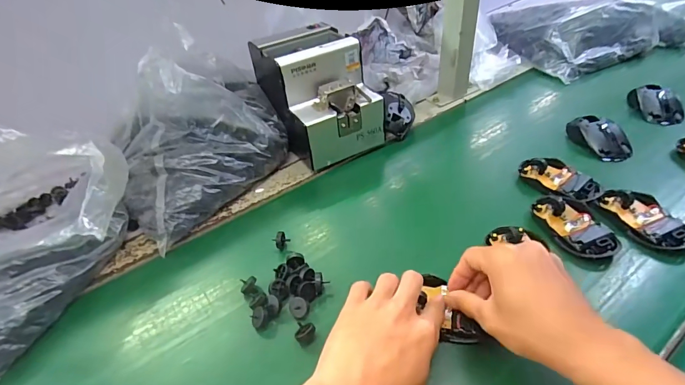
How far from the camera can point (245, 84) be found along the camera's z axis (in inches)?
23.12

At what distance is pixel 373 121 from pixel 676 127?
0.450 metres

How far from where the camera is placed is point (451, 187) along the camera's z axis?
59.5 cm

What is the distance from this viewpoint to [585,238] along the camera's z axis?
0.401 m

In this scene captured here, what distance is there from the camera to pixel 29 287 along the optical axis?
382mm

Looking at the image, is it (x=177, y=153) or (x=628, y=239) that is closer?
(x=628, y=239)

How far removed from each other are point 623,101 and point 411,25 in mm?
420

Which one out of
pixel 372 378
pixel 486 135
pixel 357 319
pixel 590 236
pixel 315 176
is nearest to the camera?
pixel 372 378

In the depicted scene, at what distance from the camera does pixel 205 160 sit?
1.609 ft

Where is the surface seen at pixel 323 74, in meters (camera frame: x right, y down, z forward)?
(-0.027, -0.167, 0.539)

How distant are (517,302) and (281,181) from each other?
13.99 inches

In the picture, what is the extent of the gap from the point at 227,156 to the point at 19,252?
243 mm

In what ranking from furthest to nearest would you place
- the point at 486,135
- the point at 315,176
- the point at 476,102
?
the point at 476,102
the point at 486,135
the point at 315,176

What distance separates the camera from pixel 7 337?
0.356 m

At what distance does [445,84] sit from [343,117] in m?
0.243

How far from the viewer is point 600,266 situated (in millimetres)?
392

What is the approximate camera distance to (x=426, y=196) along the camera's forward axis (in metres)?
0.595

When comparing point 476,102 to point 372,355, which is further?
point 476,102

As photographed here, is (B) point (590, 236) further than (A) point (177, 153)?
No

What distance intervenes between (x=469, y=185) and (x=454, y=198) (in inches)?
1.19

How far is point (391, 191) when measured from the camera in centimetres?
58.6

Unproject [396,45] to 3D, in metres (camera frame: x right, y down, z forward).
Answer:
(0.099, -0.272, 0.706)

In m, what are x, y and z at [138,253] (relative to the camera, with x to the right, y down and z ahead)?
(-0.244, 0.073, 0.457)
